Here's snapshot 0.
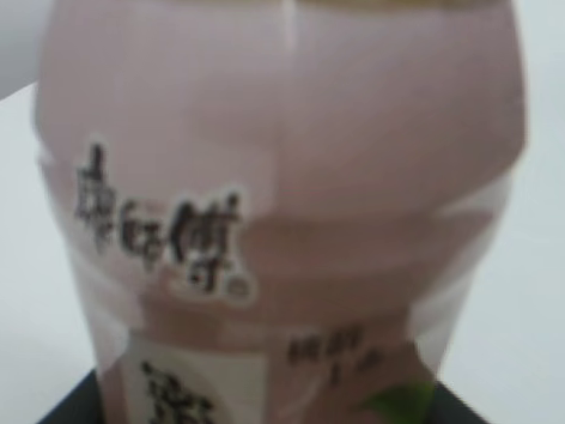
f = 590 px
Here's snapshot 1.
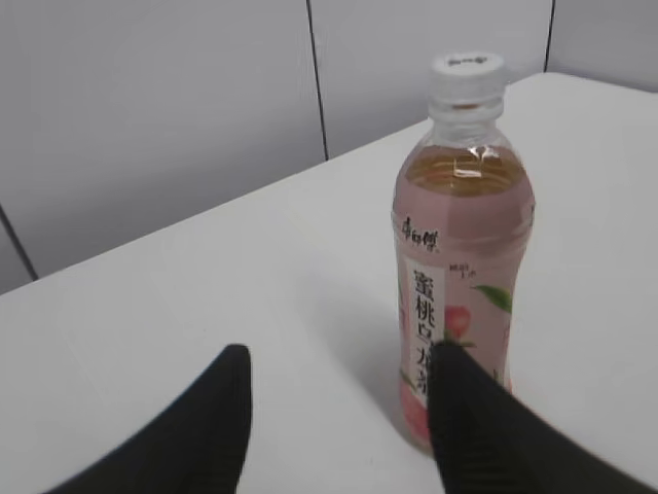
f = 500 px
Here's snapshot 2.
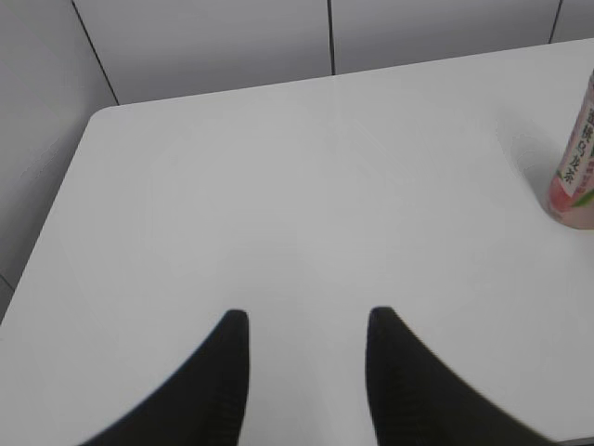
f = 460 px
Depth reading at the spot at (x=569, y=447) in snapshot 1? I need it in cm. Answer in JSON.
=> {"answer_cm": 8}
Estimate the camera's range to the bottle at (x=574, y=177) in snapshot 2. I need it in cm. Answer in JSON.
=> {"answer_cm": 44}
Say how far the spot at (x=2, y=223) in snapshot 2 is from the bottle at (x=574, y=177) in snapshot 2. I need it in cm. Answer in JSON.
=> {"answer_cm": 63}
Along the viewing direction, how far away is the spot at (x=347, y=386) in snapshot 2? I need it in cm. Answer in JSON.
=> {"answer_cm": 37}
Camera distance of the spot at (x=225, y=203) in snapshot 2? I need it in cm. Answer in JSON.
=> {"answer_cm": 54}
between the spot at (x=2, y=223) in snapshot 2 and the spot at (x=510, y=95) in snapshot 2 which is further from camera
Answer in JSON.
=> {"answer": "spot at (x=510, y=95) in snapshot 2"}
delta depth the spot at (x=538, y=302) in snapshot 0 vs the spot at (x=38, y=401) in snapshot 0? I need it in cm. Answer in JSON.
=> {"answer_cm": 4}
